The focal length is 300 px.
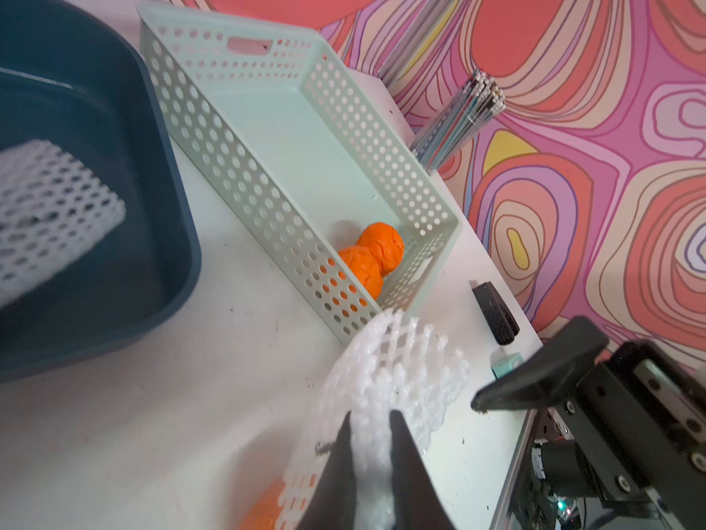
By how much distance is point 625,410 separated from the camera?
158mm

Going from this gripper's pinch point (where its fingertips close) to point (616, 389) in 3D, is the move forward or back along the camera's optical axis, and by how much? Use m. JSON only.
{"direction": "forward", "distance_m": 0.067}

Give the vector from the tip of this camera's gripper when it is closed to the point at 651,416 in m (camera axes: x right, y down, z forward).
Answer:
(0.151, 0.026, 0.051)

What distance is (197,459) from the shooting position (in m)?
0.209

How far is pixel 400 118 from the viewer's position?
674mm

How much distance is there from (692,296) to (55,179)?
820 millimetres

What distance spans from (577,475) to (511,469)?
0.079 meters

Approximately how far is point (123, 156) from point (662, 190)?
747mm

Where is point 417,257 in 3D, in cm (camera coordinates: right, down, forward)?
(9.2, -1.1, 41.5)

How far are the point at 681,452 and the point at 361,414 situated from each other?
0.172m

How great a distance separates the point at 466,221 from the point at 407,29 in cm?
43.2

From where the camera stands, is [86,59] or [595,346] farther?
[86,59]

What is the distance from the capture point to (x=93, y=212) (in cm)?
20.3

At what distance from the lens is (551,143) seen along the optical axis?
21.77 inches

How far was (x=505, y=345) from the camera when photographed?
19.91 inches

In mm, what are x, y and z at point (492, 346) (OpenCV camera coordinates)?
(235, 128, 482)

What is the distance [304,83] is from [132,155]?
0.945ft

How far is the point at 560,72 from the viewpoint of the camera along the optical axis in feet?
1.697

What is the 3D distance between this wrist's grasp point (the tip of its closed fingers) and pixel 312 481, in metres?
0.058

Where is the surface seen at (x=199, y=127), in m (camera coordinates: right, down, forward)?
(-0.137, -0.115, 0.274)

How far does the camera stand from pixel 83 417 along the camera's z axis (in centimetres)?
18.8

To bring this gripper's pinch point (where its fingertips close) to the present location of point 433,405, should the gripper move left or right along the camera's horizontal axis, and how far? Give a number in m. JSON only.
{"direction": "right", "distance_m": 0.021}

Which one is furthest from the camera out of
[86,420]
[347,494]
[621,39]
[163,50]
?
[621,39]

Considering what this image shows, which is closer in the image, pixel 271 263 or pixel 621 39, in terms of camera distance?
pixel 271 263

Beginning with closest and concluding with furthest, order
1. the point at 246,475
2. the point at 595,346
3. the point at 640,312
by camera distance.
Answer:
the point at 595,346 → the point at 246,475 → the point at 640,312

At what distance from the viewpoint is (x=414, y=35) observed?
66.7cm

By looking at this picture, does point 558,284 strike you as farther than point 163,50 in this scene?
Yes
